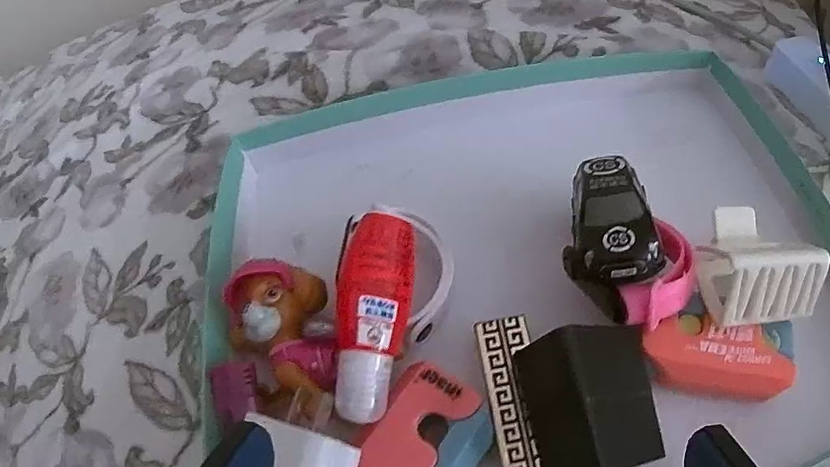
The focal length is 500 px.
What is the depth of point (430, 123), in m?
0.263
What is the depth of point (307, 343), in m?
0.183
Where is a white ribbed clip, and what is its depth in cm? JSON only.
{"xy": [765, 277], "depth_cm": 15.9}
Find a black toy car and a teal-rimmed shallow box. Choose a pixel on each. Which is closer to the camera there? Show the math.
Black toy car: pixel (612, 221), depth ≈ 17.3 cm
Teal-rimmed shallow box: pixel (466, 85), depth ≈ 25.1 cm
Compare the depths: 17.3 < 25.1
Answer: black toy car
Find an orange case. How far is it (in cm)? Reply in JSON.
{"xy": [724, 358], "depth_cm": 17.0}
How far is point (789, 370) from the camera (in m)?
0.165
